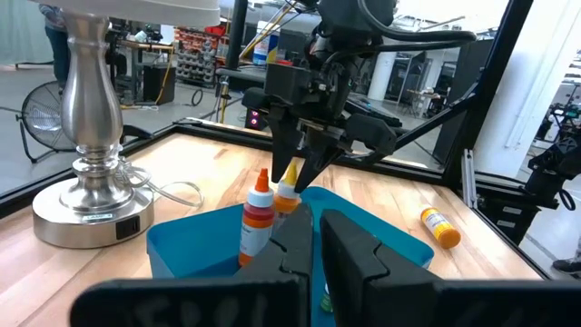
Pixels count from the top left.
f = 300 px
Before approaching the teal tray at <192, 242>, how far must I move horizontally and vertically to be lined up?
Move 123 mm to the left and 136 mm down to align with the teal tray at <192, 242>.
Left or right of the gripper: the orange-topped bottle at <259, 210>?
Left.
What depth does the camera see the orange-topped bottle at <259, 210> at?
Somewhere near 326 mm.
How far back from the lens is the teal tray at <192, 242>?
Around 328 mm.
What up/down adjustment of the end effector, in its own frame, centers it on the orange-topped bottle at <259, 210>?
The up/down offset of the orange-topped bottle at <259, 210> from the tool axis, in the gripper's own frame, is 101 mm down.
